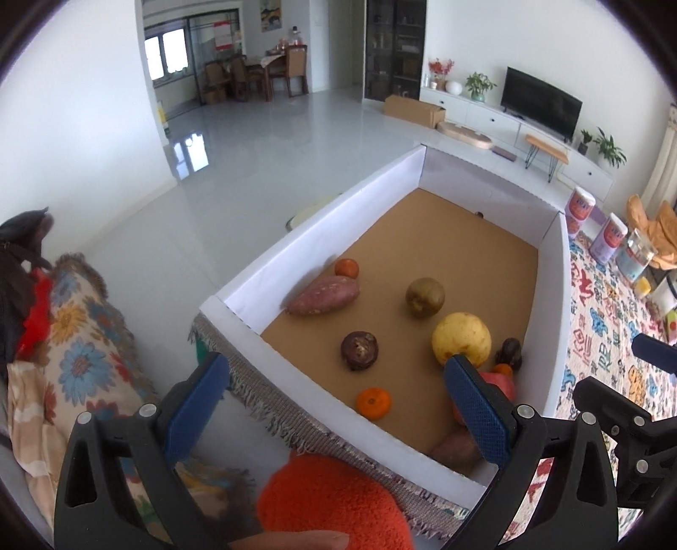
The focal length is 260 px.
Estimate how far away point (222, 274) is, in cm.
106.3
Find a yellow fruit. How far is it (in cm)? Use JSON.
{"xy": [459, 333], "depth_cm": 21.6}
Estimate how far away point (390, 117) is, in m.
2.481
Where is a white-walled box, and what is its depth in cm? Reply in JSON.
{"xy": [248, 292], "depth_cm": 23.7}
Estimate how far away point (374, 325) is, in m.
0.307
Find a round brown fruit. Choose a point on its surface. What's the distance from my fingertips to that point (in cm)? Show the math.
Where the fingertips would meet: at (334, 347), depth: about 13.1 cm
Round brown fruit: at (358, 346), depth: about 26.0 cm
Forward = object depth - fingertip depth = 26.0 - 13.1 = 12.9 cm
Right of the fingertips: about 2.4 cm
Down from the fingertips: about 3.3 cm
Straight-line distance = sqrt(forward^2 + right^2 + down^2) = sqrt(12.9^2 + 2.4^2 + 3.3^2) = 13.5 cm
